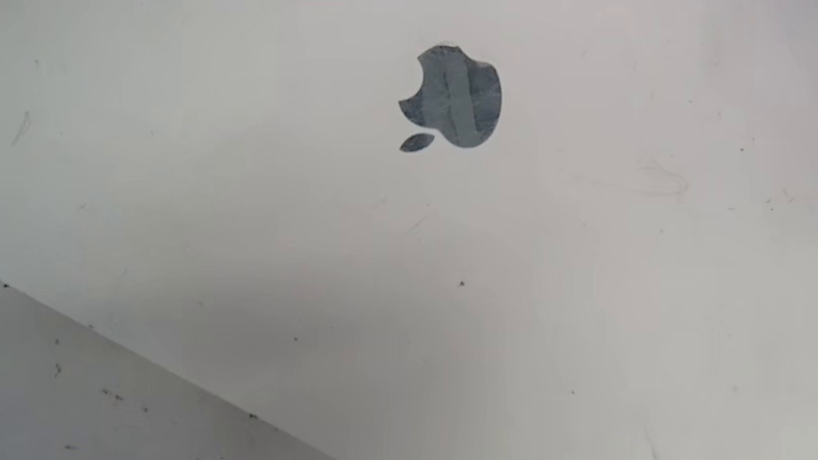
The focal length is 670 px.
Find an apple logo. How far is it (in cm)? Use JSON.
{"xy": [459, 99], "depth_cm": 20.9}
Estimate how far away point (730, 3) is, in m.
0.23
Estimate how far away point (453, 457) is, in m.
0.19
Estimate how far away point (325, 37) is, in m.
0.21
